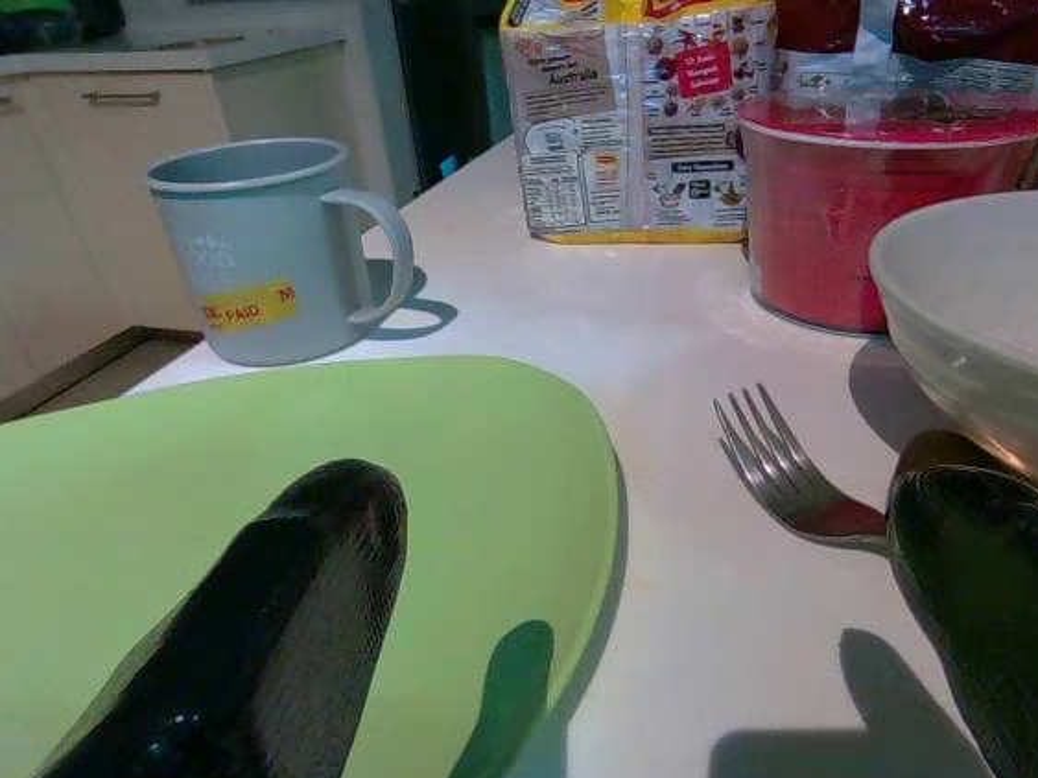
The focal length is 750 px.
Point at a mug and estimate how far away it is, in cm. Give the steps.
Position in the image: (255, 212)
Edge pixels: (186, 279), (387, 202)
Apparent span = √((387 − 186)² + (279 − 202)²) = 215 px
Physical span ≈ 8.7 cm
Depth = focal length × physical span / apparent span = 750 × 8.7 / 215 = 30.3 cm
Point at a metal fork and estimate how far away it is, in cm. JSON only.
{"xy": [764, 450], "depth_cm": 23.8}
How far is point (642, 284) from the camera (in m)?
0.372
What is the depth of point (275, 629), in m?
0.065
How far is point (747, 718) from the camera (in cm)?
15.9
